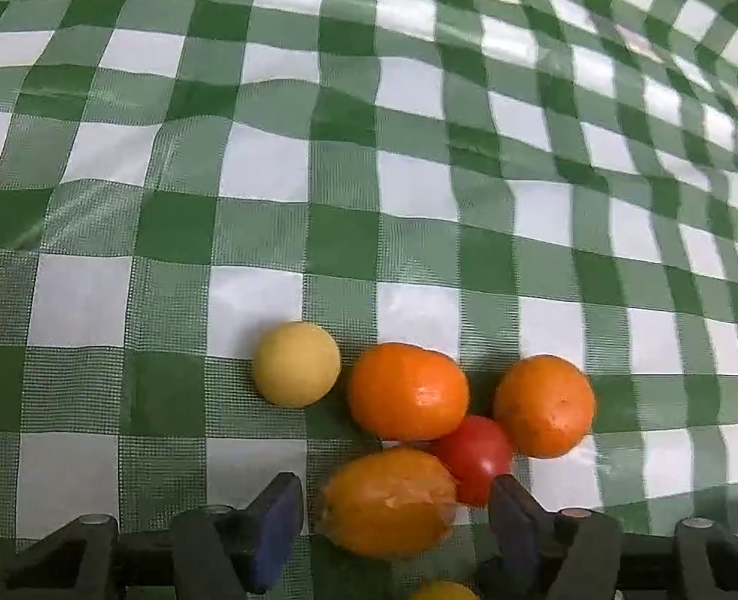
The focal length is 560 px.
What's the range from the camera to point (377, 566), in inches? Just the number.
6.6
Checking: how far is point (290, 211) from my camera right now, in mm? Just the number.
202
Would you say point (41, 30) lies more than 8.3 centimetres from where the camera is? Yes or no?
yes
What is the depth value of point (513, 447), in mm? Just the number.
193
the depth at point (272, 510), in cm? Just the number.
10.9
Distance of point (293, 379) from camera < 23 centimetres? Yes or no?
yes
